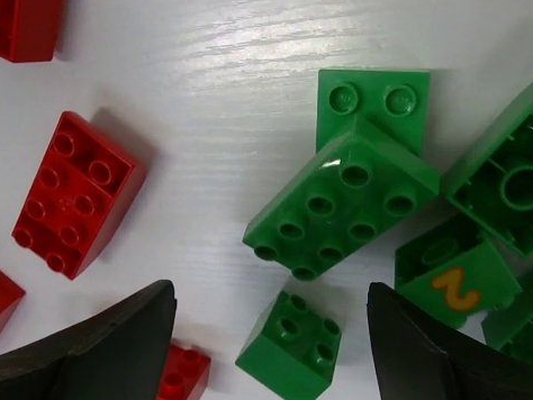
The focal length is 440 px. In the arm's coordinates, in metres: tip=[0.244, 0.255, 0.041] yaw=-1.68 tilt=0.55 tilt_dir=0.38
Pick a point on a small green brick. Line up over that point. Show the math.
Small green brick: pixel (290, 352)
Going straight down, the gripper lands at: (292, 258)
Gap right in the image ~ 0.008 m
Gap up in the image ~ -0.023 m
Image right, in the arm's axes = (cos(yaw), sin(yaw)) = (cos(-1.68), sin(-1.68)) = (-0.109, -0.994)
Image up, in the arm's axes = (-sin(yaw), cos(yaw)) = (0.994, -0.109)
Move = gap right * image right + gap up * image up = 0.008 * (-0.109, -0.994) + (-0.023) * (0.994, -0.109) = (-0.024, -0.005) m
New position = tip + move = (0.244, 0.255) + (-0.024, -0.005) = (0.220, 0.250) m
Length of the move = sqrt((-0.024)**2 + (-0.005)**2) = 0.025 m
Lined up before the move (within 0.02 m)? 0.025 >= 0.02, so no
